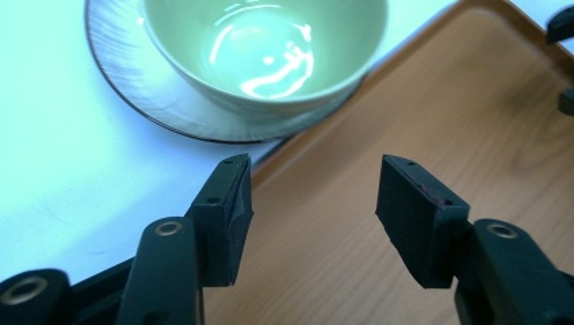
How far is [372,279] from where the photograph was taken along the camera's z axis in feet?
0.58

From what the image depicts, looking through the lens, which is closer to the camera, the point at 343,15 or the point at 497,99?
the point at 343,15

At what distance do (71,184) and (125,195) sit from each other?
3.3 cm

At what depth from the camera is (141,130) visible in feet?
0.62

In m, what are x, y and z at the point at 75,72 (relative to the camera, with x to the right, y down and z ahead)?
(-0.140, -0.060, 0.194)

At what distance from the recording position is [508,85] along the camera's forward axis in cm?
23.1

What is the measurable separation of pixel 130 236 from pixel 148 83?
0.10m

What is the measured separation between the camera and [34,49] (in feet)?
0.64

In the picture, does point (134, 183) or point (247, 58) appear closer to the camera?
point (134, 183)

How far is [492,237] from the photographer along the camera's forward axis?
0.06 meters

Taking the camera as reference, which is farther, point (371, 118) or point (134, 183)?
point (371, 118)

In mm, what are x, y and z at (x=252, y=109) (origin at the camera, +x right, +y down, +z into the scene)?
(-17, -27, 150)

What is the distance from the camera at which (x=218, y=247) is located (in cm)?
7.5

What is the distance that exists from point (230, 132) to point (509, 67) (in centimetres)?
23.1

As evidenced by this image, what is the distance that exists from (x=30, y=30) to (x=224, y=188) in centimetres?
21.7

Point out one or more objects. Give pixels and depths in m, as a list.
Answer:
- wooden tray (432,127): 0.211 m
- green bowl (264,46): 0.210 m
- white desk (61,168): 0.178 m
- grey plate (129,81): 0.176 m

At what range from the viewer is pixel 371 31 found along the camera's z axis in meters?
0.17

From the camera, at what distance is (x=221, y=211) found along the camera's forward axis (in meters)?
0.07
